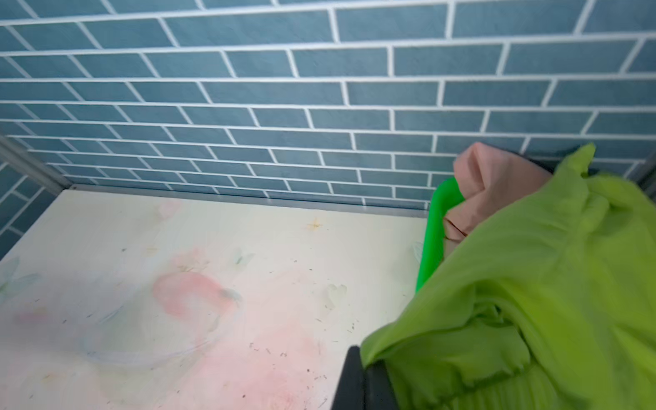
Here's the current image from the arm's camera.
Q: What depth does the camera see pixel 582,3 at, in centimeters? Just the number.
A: 23.0
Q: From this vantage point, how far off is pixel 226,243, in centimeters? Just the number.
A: 58.2
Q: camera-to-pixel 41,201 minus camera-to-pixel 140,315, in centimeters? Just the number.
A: 22.5
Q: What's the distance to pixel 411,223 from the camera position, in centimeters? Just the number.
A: 51.9
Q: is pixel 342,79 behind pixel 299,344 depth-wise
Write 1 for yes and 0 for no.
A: 0
